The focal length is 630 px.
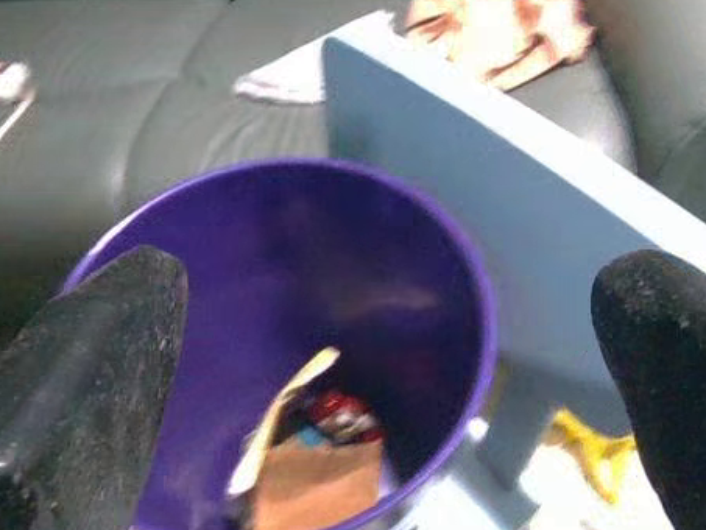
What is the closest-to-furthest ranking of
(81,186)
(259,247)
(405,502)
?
(405,502), (259,247), (81,186)

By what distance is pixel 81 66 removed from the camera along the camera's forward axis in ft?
2.844

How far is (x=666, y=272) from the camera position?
8.8cm

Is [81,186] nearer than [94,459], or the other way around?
[94,459]

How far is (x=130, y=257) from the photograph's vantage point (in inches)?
3.65

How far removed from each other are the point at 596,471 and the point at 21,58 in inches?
38.82

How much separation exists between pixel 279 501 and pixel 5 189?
50.1 centimetres

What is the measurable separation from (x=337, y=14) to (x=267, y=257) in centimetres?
49.5

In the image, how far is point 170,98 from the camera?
802 mm

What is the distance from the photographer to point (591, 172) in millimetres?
371

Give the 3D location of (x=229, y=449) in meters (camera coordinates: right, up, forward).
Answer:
(-0.120, -0.179, 0.614)

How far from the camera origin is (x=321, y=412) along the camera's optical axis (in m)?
0.632

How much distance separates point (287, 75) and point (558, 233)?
51.7cm

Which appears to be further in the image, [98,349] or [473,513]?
[473,513]

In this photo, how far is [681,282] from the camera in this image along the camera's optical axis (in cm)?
8.4

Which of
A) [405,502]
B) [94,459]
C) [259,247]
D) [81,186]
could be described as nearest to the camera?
[94,459]

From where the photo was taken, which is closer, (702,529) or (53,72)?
(702,529)

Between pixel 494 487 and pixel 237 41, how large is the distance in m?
0.658

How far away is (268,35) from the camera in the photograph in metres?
0.871

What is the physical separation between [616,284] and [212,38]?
89.5 cm

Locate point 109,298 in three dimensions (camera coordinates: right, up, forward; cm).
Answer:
(-3.1, -0.4, 7.9)

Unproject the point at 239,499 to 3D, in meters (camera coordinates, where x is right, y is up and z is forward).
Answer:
(-0.100, -0.205, 0.555)

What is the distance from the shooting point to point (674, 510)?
82mm
